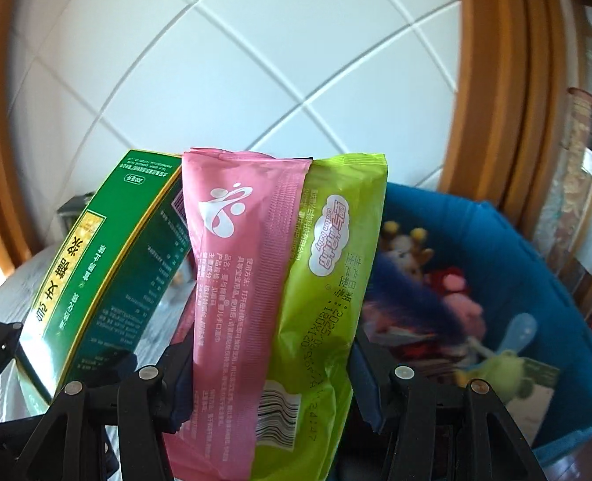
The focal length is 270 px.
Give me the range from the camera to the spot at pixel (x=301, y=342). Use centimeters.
9.0 centimeters

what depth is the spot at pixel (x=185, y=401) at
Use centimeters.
7.2 centimeters

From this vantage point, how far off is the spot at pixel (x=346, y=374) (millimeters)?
97 millimeters

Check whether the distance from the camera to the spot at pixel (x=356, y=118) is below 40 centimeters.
Nope

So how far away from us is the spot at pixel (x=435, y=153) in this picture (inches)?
23.7 inches

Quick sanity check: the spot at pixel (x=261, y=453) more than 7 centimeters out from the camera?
Yep

